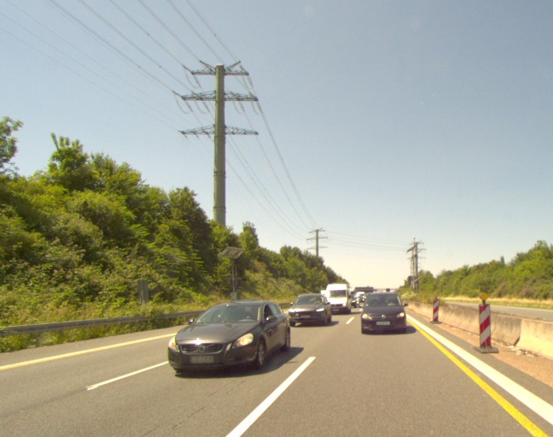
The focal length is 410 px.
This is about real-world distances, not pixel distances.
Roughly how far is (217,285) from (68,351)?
29.9m

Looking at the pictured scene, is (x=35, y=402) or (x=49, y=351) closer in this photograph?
(x=35, y=402)

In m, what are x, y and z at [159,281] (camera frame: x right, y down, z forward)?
(-7.78, 4.67, 31.53)

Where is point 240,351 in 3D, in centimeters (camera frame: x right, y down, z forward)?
(-66, 265, 819)

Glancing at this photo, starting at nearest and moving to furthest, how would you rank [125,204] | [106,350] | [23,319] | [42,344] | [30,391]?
[30,391], [106,350], [42,344], [23,319], [125,204]

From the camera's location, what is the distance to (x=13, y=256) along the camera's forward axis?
2363 cm

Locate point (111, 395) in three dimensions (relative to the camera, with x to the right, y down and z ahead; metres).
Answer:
(-2.82, 3.18, 7.73)

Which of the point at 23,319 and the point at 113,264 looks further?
the point at 113,264

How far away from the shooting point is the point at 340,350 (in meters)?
11.5

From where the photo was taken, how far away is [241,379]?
8201mm

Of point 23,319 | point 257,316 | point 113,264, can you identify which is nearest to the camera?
point 257,316

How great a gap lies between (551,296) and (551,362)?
170 ft

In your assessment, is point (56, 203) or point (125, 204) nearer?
point (56, 203)

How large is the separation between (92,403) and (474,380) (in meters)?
6.52

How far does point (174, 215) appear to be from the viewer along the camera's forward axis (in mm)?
49041

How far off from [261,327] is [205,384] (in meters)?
1.84

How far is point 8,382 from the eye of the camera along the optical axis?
31.9 feet

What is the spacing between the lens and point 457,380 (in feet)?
21.6

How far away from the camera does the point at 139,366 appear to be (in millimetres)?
10877

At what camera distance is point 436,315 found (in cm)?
1831

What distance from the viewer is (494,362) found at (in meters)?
7.99

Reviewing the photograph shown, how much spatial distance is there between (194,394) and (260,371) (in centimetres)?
155

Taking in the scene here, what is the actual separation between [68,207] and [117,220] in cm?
322
